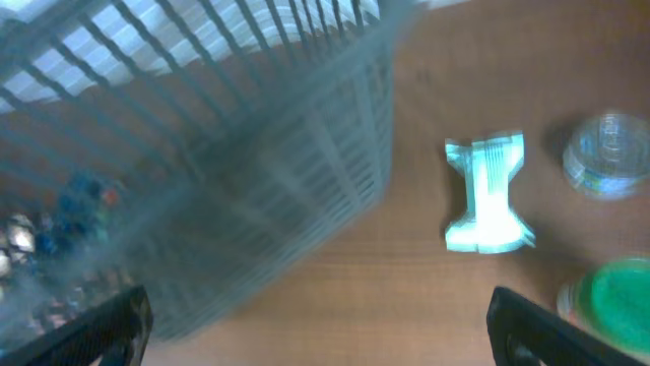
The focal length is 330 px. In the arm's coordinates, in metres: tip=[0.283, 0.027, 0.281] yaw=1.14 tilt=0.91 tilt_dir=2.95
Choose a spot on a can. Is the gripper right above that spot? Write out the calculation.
Can: pixel (605, 158)
Where the gripper would land: (402, 330)
Offset right in the image ≈ 0.219 m
Offset up in the image ≈ 0.159 m
Image right, in the arm's axes = (cos(yaw), sin(yaw)) = (cos(1.14), sin(1.14)) = (0.418, 0.909)
Image up, in the arm's axes = (-sin(yaw), cos(yaw)) = (-0.909, 0.418)
Move = offset right × image right + offset up × image up = 0.219 × (0.418, 0.909) + 0.159 × (-0.909, 0.418) = (-0.053, 0.266) m
Target = tip + move = (0.283, 0.027) + (-0.053, 0.266) = (0.230, 0.293) m
Length of the move = √((-0.053)² + 0.266²) = 0.271 m
Lined up (within 0.02 m)? 0.271 ≥ 0.02, so no
